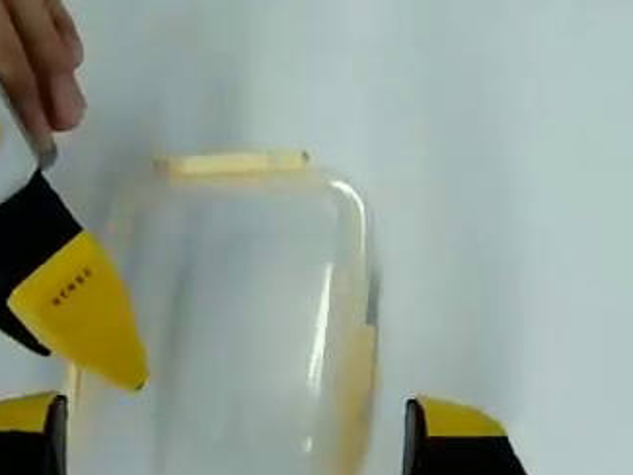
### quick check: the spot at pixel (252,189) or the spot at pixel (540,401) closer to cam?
spot at pixel (540,401)

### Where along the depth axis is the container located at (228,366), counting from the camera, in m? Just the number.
0.206

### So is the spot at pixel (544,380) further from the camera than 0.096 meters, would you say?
yes

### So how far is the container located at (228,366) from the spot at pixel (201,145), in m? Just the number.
0.137

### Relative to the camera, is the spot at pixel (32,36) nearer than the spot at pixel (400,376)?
yes

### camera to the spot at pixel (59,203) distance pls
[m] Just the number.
0.091

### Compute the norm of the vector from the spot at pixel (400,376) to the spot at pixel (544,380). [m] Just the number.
0.080

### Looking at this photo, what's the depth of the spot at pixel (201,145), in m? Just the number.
0.247

